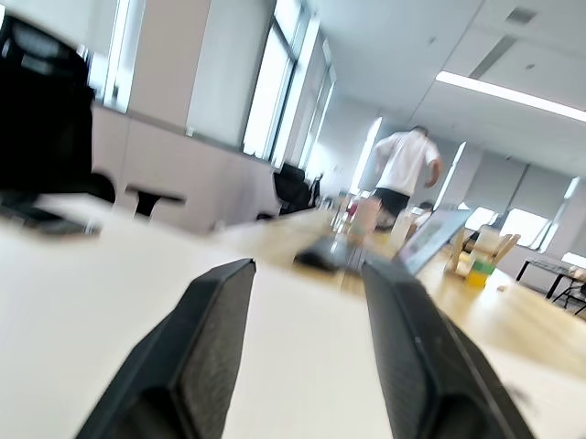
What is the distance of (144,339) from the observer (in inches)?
2.35

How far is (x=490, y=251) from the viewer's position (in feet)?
3.042

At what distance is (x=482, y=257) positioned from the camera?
92.8 centimetres

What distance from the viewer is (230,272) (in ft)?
0.265

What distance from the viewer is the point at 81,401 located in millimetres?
154

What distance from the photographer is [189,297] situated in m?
0.069

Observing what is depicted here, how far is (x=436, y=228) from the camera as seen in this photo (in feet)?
2.355
